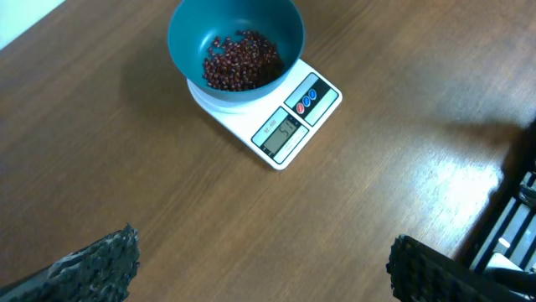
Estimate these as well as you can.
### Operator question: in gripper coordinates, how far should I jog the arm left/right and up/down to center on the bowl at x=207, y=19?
Left by 8.7 centimetres, up by 7.1 centimetres

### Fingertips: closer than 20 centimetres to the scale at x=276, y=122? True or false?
False

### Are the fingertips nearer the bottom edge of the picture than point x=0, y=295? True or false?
False

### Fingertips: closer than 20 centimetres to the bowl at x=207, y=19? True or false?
False

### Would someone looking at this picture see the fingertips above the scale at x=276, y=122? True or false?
False

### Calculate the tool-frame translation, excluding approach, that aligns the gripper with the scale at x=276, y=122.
Right by 1.2 centimetres, down by 6.2 centimetres

